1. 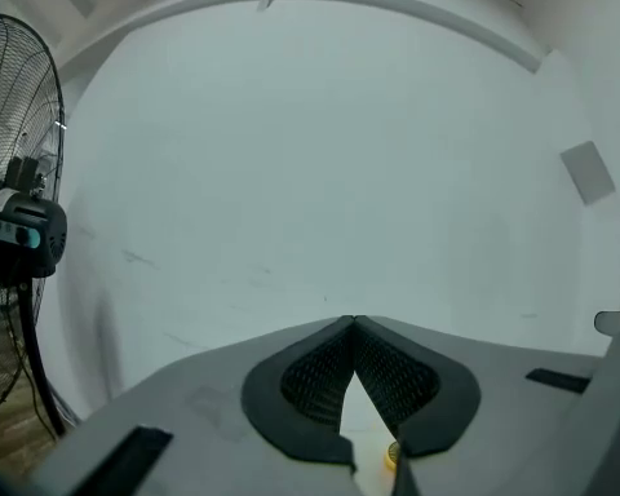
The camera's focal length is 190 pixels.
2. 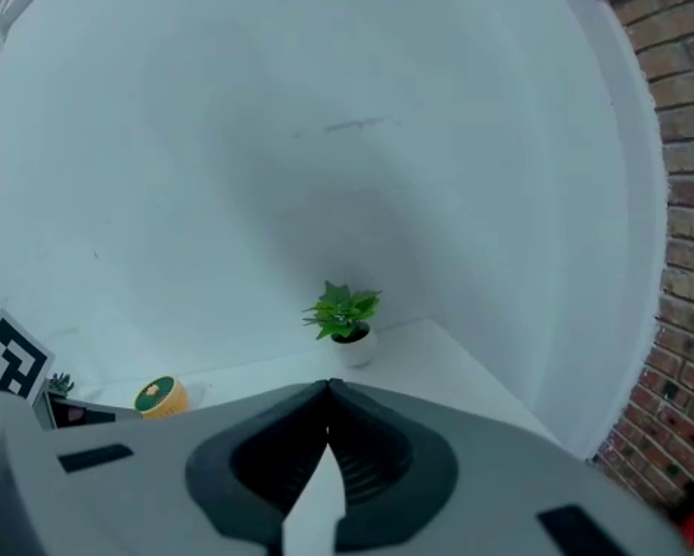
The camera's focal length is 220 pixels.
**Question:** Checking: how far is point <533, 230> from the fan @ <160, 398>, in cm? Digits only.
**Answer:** 62.8

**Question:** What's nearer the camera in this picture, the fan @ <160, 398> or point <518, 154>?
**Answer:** fan @ <160, 398>

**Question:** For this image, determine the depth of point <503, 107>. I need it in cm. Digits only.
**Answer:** 27.1

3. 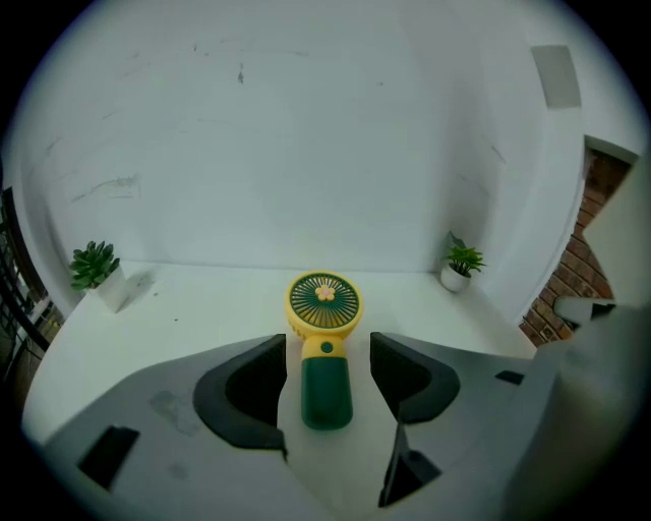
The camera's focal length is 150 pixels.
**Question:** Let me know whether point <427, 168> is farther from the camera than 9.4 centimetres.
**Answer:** yes

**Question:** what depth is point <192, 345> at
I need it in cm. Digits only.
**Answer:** 10.9

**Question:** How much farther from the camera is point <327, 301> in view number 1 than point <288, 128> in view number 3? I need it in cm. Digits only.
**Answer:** 22.9

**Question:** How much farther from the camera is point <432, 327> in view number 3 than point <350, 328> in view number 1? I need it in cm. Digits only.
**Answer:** 8.1

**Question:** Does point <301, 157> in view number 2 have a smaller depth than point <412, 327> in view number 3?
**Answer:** no

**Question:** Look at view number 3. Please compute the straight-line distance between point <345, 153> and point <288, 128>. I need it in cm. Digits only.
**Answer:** 7.2

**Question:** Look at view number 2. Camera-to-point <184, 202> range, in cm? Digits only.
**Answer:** 25.2

